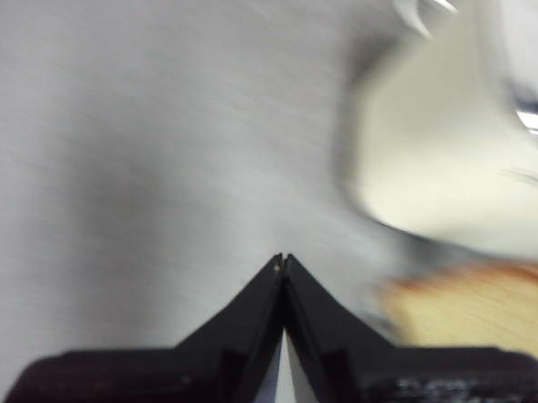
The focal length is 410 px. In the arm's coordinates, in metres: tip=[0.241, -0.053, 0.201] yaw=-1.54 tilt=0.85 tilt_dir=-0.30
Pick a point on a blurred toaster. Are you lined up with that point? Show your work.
Blurred toaster: pixel (440, 156)
Going straight down, the gripper lands at: (190, 335)
Offset right in the picture ≈ 0.130 m
Offset up in the picture ≈ 0.101 m
Picture right, in the arm's axes = (cos(yaw), sin(yaw)) = (cos(-1.54), sin(-1.54)) = (0.031, -1.000)
Picture up, in the arm's axes = (-sin(yaw), cos(yaw)) = (1.000, 0.031)
Move = offset right * picture right + offset up * picture up = 0.130 * (0.031, -1.000) + 0.101 * (1.000, 0.031) = (0.105, -0.127) m
Goal = tip + move = (0.241, -0.053) + (0.105, -0.127) = (0.346, -0.180) m
Distance to move = sqrt(0.105^2 + (-0.127)^2) = 0.165 m
Lined up (within 0.02 m)? 0.165 >= 0.02, so no
